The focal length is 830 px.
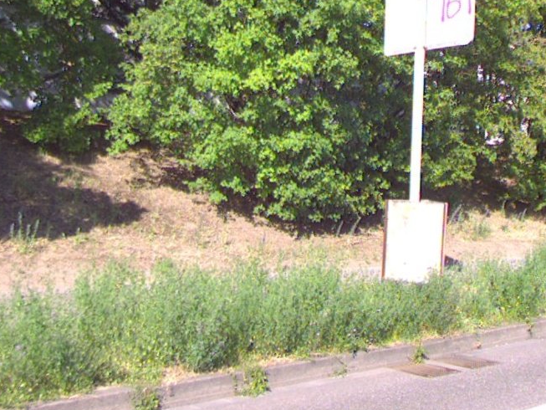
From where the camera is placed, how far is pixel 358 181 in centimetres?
1508

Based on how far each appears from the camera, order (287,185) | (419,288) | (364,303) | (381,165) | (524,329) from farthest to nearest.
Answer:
(381,165) → (287,185) → (524,329) → (419,288) → (364,303)

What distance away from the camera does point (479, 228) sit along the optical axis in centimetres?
1770

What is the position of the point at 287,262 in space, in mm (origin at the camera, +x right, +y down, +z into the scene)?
(258, 832, 12692)

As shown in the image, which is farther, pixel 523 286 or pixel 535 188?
pixel 535 188

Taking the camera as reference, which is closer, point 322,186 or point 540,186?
point 322,186

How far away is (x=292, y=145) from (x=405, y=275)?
575 cm

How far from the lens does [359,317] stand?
7.40m

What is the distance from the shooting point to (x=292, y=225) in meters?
14.7

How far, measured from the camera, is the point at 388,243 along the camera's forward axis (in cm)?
946

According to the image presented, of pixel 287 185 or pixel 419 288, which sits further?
pixel 287 185

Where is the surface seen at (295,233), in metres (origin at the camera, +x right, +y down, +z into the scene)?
(0.44, 0.48, 14.39)

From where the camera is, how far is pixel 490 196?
20.9 m

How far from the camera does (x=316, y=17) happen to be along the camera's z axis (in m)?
12.2

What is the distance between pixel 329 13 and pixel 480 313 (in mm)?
5287

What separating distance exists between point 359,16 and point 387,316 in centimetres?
571

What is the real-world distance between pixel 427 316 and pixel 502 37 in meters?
11.1

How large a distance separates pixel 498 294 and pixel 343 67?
182 inches

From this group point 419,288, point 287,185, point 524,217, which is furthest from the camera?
point 524,217

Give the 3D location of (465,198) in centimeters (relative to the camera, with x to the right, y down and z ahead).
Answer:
(464, -16, 2003)

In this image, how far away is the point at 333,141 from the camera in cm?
1378

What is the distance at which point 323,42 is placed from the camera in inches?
506

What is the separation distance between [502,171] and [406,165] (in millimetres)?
5503
